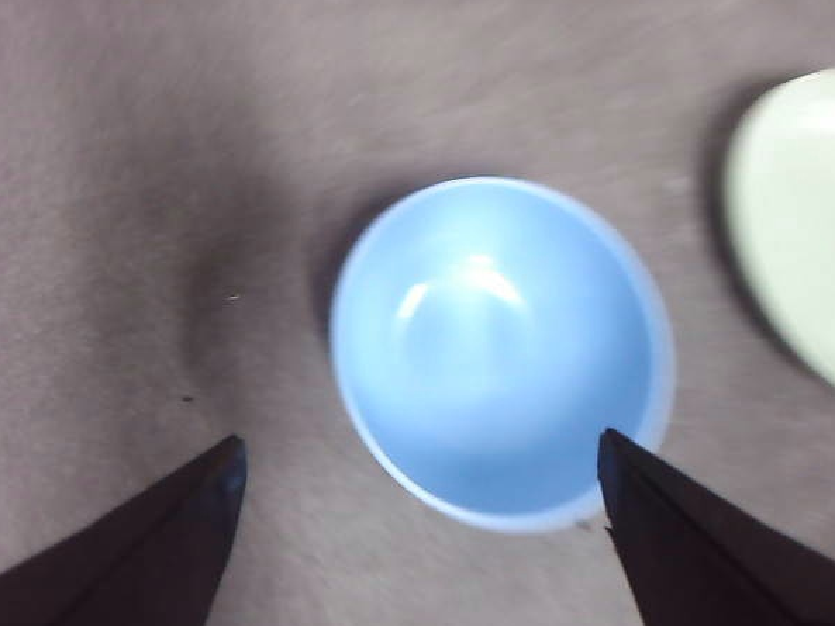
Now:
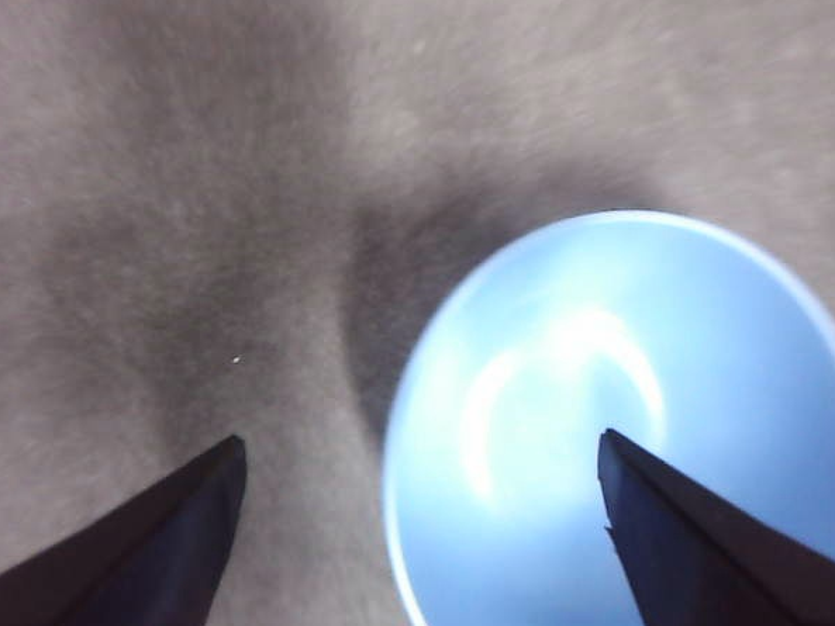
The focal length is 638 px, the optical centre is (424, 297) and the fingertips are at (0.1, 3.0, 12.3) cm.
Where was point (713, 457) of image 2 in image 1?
[558, 353]
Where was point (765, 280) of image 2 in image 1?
[588, 235]
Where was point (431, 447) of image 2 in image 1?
[370, 346]
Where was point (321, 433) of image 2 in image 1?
[295, 349]
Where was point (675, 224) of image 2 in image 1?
[520, 190]
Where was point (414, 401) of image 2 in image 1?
[350, 313]
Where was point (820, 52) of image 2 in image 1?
[639, 104]
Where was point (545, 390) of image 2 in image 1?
[449, 311]
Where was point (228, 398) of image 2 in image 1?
[229, 323]
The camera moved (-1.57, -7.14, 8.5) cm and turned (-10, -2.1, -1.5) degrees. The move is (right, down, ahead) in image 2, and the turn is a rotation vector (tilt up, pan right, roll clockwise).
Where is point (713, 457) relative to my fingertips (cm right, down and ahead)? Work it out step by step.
Same point in image 1: (558, 353)
Lens distortion: small
Without the rotation = (558, 353) rotated by (10, 2.1, 1.5) degrees = (583, 245)
Disparity in y = 245 − 457 = -212 px
Pixels from centre = 245 − 297 = -52 px
Depth = (focal length × move down − pixels from centre × move ahead) ÷ disparity = (638 × (-7.14) − (-52) × 8.5) ÷ (-212) = (-4555.32 − (-442)) ÷ (-212) = -4113.32 ÷ (-212) = 19.4 cm
Right of the camera = (x − centre x) × depth ÷ focal length = (713 − 424) × 19.4 ÷ 638 = 8.8 cm
Down from the camera = (y − centre y) × depth ÷ focal length = (457 − 297) × 19.4 ÷ 638 = 4.9 cm
Offset = (right, down, depth) − fingertips = (8.8, 4.9, 19.4) − (0.1, 3.0, 12.3) = (8.7, 1.9, 7.1) cm
Would the fingertips close on that exact spot? no
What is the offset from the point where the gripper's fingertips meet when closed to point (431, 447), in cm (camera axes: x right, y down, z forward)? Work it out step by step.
Same point in image 1: (370, 346)
Lens distortion: small
Without the rotation = (370, 346) rotated by (10, 2.1, 1.5) degrees = (394, 233)
Disparity in y = 233 − 447 = -214 px
Pixels from centre = 233 − 297 = -64 px
Depth = (focal length × move down − pixels from centre × move ahead) ÷ disparity = (638 × (-7.14) − (-64) × 8.5) ÷ (-214) = (-4555.32 − (-544)) ÷ (-214) = -4011.32 ÷ (-214) = 18.7 cm
Right of the camera = (x − centre x) × depth ÷ focal length = (431 − 424) × 18.7 ÷ 638 = 0.2 cm
Down from the camera = (y − centre y) × depth ÷ focal length = (447 − 297) × 18.7 ÷ 638 = 4.4 cm
Offset = (right, down, depth) − fingertips = (0.2, 4.4, 18.7) − (0.1, 3.0, 12.3) = (0.1, 1.4, 6.4) cm
Would the fingertips close on that exact spot? no
